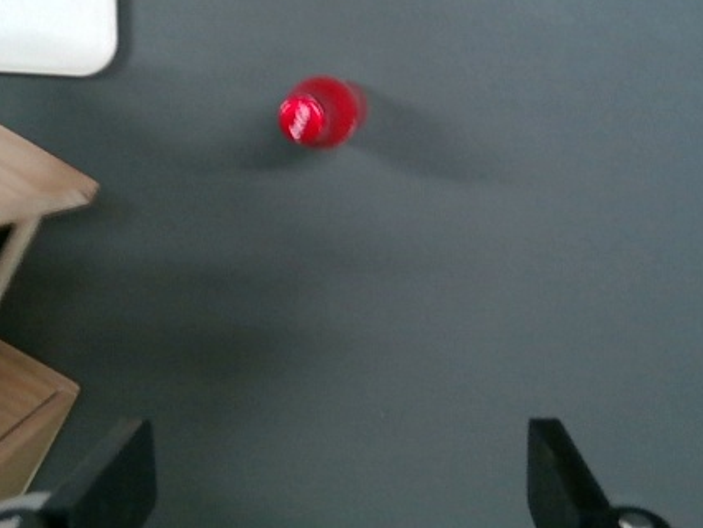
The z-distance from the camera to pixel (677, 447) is 61.7 cm.
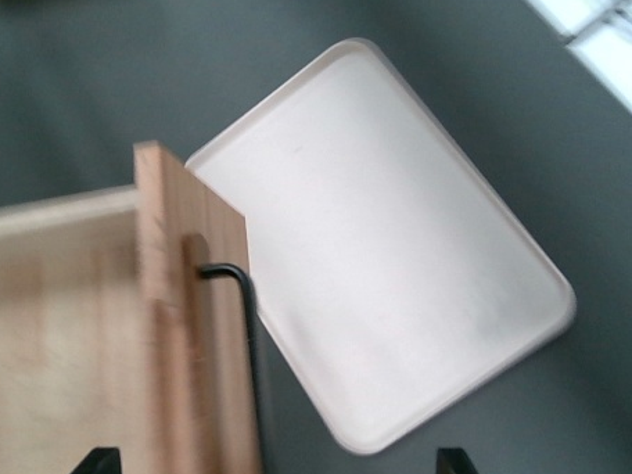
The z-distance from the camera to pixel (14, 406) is 35.0 cm.
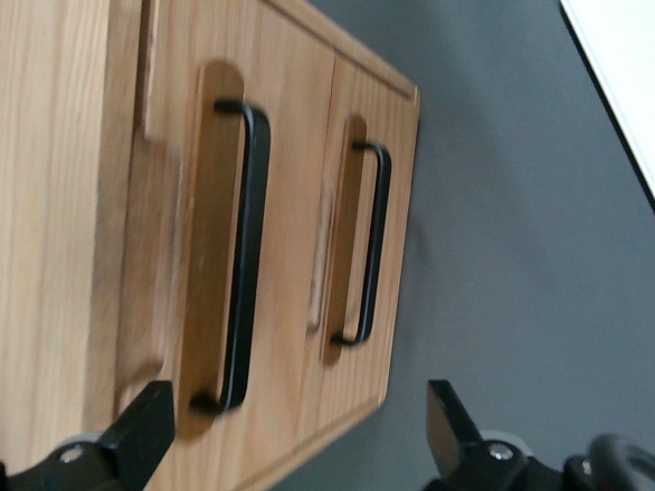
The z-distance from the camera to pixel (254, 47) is 23.8 cm.
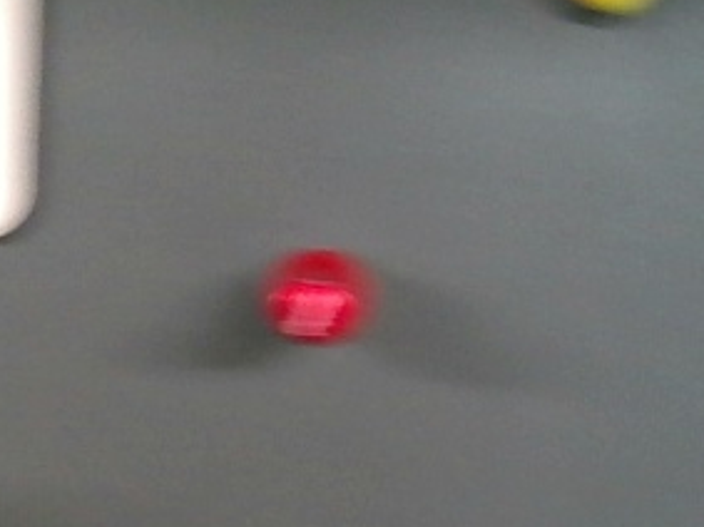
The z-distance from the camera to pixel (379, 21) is 61.8 cm.
